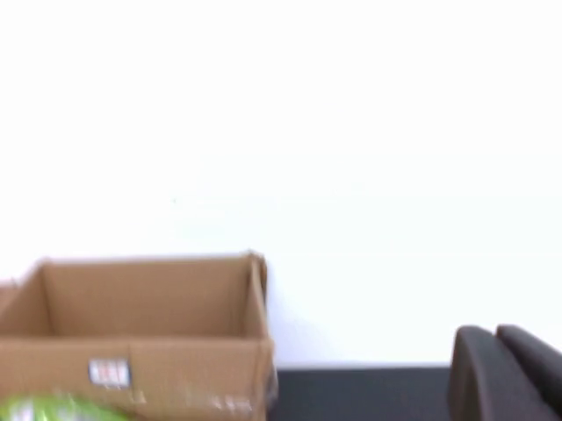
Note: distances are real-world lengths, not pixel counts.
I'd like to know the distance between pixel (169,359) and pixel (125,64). 315 millimetres
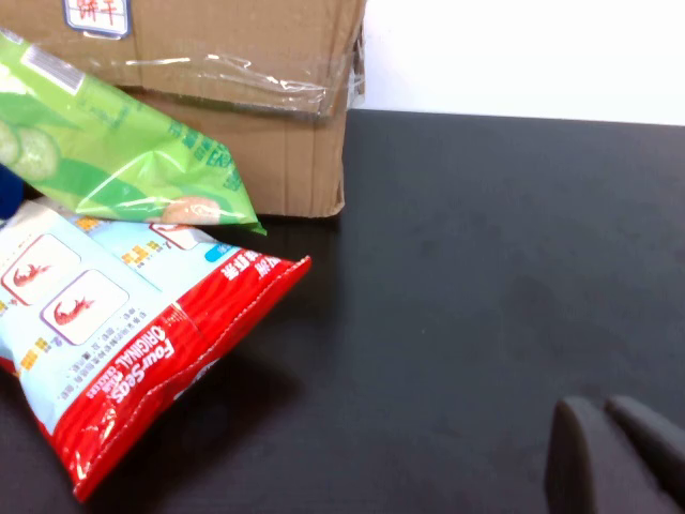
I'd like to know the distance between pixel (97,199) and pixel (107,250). 28 millimetres
